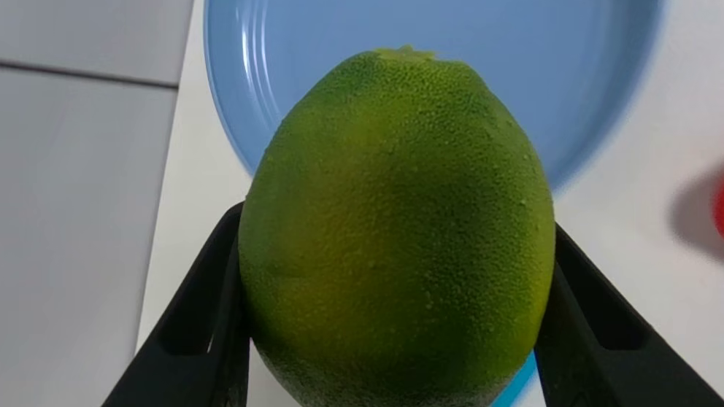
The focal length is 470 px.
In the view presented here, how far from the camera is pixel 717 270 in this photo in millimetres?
192

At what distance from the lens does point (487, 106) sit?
0.086 meters

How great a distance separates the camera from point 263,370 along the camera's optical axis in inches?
11.81

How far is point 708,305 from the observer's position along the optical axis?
19.4 centimetres

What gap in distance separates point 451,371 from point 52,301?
11.27 inches

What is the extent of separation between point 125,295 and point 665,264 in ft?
1.063

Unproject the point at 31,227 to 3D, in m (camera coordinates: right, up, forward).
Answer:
(-0.182, -0.013, 0.250)

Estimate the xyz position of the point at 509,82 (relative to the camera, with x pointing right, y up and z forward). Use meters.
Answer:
(0.065, 0.054, 0.214)

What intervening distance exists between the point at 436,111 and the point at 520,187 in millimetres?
20

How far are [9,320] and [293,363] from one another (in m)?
0.258

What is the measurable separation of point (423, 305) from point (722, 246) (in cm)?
17.5

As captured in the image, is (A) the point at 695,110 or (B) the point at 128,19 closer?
(A) the point at 695,110

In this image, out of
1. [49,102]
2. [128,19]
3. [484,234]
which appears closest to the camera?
[484,234]

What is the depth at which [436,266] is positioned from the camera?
3.05 inches

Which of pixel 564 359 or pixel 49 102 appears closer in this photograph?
pixel 564 359

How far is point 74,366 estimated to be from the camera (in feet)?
1.008

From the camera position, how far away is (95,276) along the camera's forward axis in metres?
0.298

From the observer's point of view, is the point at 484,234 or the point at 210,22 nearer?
the point at 484,234

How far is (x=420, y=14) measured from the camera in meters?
0.231

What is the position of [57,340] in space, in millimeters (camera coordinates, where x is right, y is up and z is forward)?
(-196, -88, 290)

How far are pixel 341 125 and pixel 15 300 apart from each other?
10.65 inches

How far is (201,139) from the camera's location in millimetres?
303

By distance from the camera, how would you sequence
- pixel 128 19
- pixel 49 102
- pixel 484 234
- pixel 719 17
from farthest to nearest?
pixel 128 19 > pixel 49 102 > pixel 719 17 > pixel 484 234
